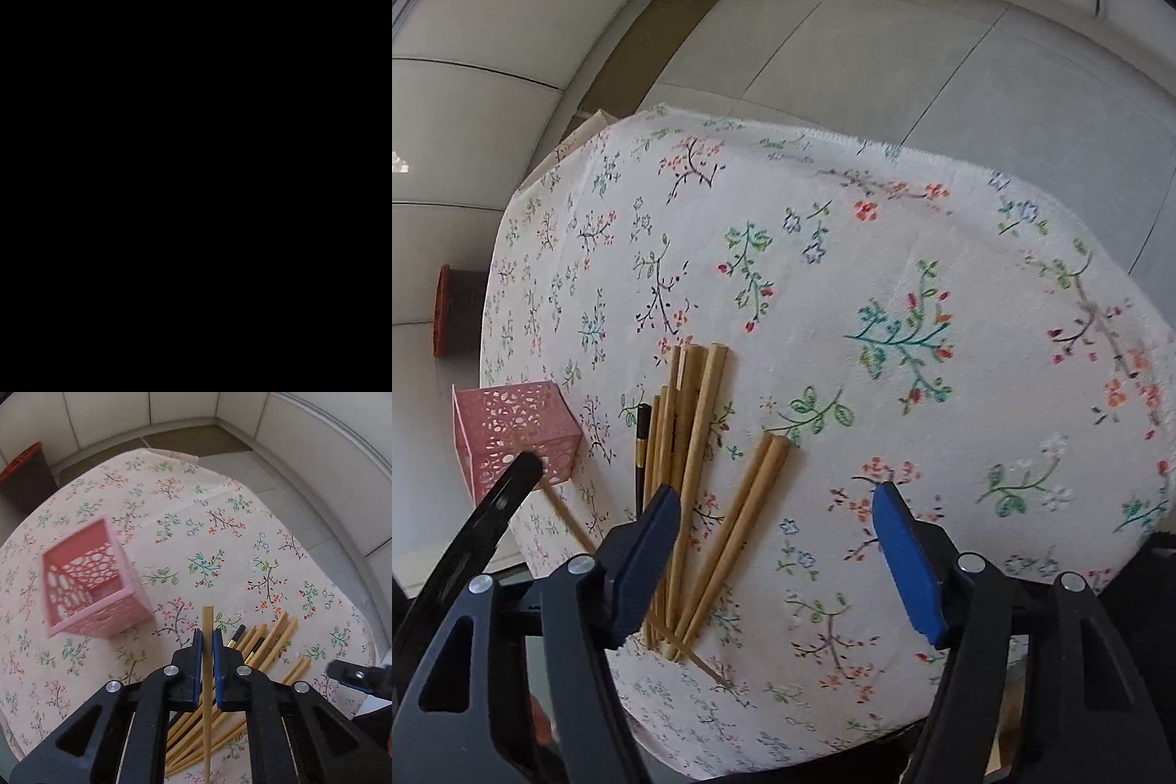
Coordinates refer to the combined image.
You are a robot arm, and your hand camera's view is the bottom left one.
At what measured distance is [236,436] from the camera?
0.82 metres

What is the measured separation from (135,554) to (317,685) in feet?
0.95

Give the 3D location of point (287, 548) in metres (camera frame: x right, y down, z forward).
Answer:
(0.131, -0.058, 0.240)

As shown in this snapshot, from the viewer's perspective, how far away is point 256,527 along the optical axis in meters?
0.25

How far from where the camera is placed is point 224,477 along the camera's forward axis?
0.943 feet

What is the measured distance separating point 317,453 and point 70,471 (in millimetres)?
1141

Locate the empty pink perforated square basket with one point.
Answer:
(88, 579)

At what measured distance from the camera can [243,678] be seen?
7.2cm

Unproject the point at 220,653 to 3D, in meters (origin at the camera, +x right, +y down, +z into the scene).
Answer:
(0.013, 0.034, 0.092)

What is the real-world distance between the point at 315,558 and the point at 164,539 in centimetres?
56.1

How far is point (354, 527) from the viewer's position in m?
0.47

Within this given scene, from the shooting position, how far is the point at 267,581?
0.725 feet

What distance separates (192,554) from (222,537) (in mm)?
48

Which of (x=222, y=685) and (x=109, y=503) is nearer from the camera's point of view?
(x=222, y=685)

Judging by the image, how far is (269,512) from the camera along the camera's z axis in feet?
0.86

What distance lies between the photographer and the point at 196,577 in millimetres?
218

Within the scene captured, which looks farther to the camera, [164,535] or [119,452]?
[119,452]
